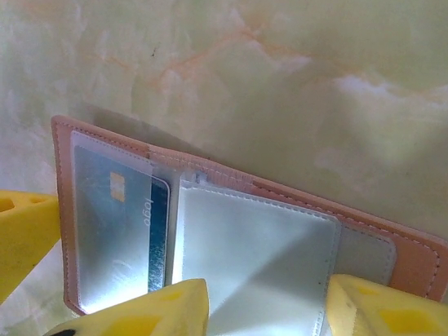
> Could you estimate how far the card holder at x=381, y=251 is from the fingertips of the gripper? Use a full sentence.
The distance from the fingertips to the card holder at x=381, y=251 is 3.4 cm.
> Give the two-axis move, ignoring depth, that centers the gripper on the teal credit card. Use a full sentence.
For a straight-on approach to the teal credit card, shift the end effector 5.9 cm to the left and 0.6 cm up.
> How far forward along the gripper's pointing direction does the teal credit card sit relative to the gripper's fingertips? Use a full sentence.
Moving straight along its axis, the tool tip reaches the level of the teal credit card after 4.0 cm.
